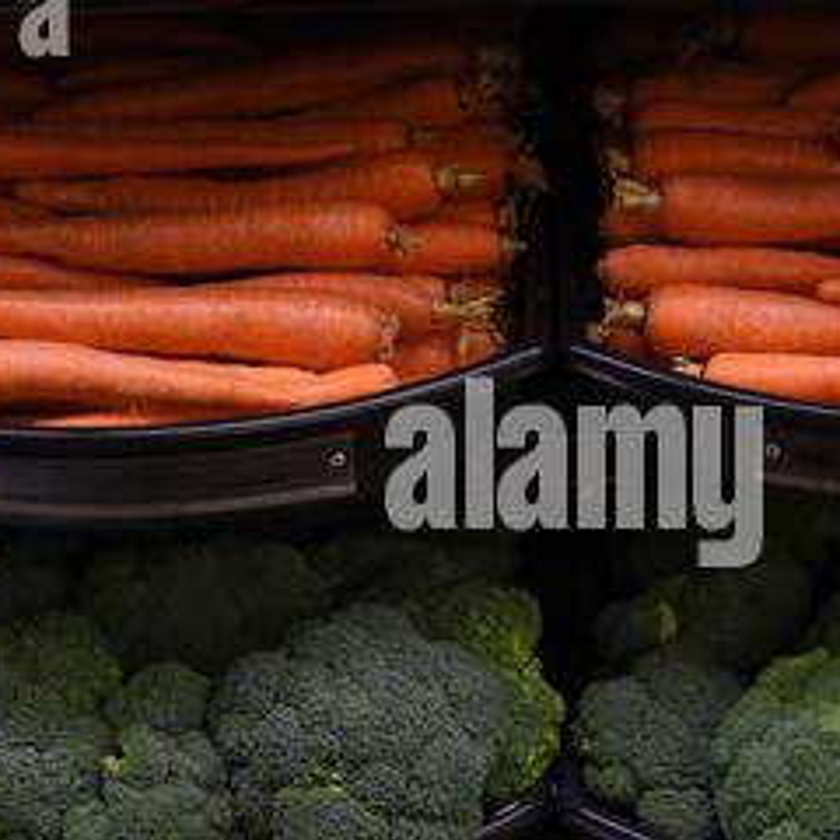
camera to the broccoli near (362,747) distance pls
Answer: The depth is 43.4 inches.
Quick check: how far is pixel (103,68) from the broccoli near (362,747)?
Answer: It's about 11.7 inches.
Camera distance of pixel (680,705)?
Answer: Maybe 46.1 inches.
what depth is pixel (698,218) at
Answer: Depth: 44.7 inches.
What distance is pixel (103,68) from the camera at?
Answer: I'd say 45.5 inches.
